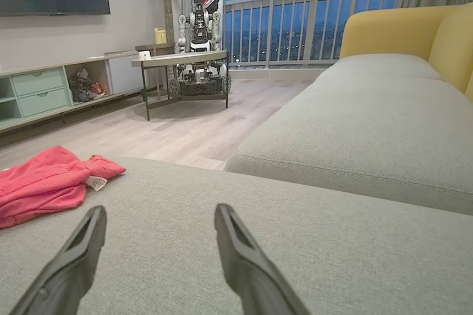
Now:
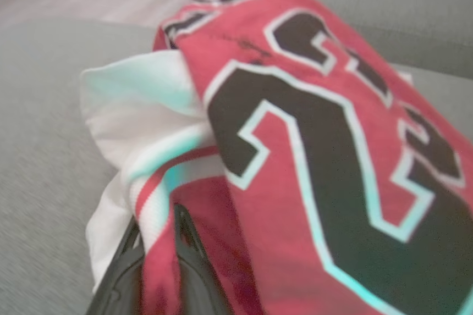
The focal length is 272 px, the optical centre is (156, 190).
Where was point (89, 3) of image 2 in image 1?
[135, 144]
